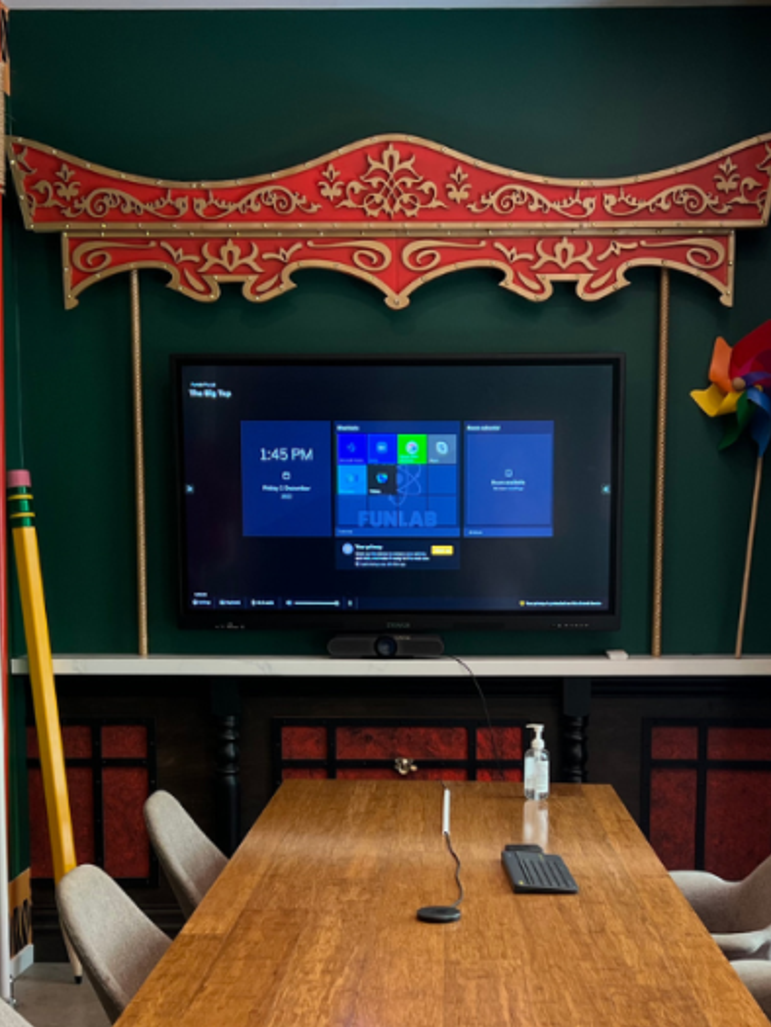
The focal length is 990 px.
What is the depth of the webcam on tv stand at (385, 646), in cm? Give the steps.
Edges: (327, 645), (443, 645)
Real size ≈ 38.1 cm
Apparent size = 443 − 327 = 116 px
Distance from the camera = focal length × real size ÷ apparent size = 990 × 38.1 ÷ 116 = 325.2 cm
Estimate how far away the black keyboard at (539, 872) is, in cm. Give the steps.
Edges: (503, 851), (577, 892)
Real size ≈ 17.0 cm
Apparent size = √((577 − 503)² + (892 − 851)²) = 85 px
Distance from the camera = focal length × real size ÷ apparent size = 990 × 17.0 ÷ 85 = 198.0 cm
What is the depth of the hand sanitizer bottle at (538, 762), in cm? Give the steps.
Edges: (537, 723), (537, 801)
Real size ≈ 20.2 cm
Apparent size = 801 − 723 = 78 px
Distance from the camera = focal length × real size ÷ apparent size = 990 × 20.2 ÷ 78 = 256.4 cm
